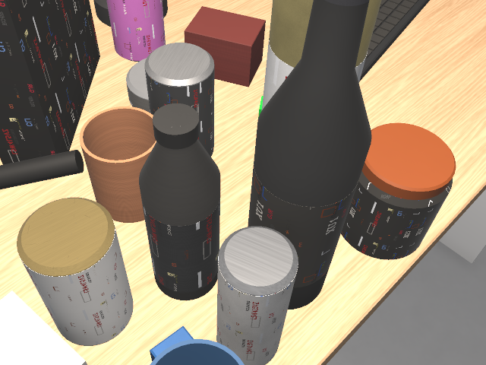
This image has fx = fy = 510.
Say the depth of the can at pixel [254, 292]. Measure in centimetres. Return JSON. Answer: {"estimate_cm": 32.0}
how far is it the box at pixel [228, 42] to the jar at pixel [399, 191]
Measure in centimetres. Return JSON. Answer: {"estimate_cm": 29.8}
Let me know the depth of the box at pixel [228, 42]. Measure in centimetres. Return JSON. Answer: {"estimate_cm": 61.3}
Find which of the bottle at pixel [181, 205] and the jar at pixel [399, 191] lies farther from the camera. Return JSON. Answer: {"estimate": "jar"}
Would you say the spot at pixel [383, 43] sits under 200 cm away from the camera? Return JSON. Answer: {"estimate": true}
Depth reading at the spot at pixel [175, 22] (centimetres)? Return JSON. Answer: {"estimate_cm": 74.1}
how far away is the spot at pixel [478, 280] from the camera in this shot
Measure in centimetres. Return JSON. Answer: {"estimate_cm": 154.8}
